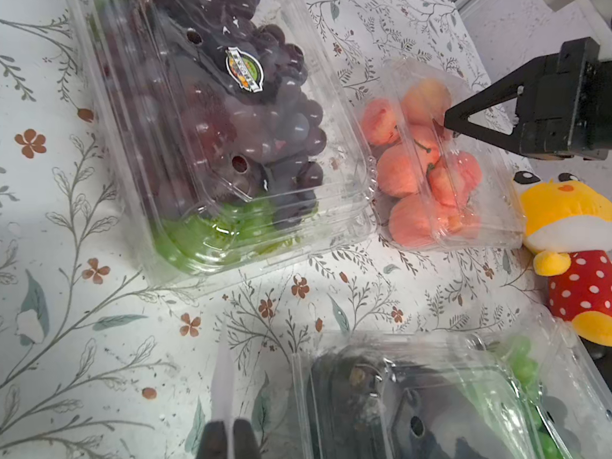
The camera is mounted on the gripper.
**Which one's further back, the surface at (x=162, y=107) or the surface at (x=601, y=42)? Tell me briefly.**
The surface at (x=601, y=42), by depth.

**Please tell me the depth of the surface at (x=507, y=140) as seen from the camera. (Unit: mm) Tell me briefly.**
321 millimeters or so.

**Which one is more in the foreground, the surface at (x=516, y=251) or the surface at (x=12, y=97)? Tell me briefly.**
The surface at (x=12, y=97).

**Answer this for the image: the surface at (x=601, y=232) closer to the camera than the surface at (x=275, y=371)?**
nope

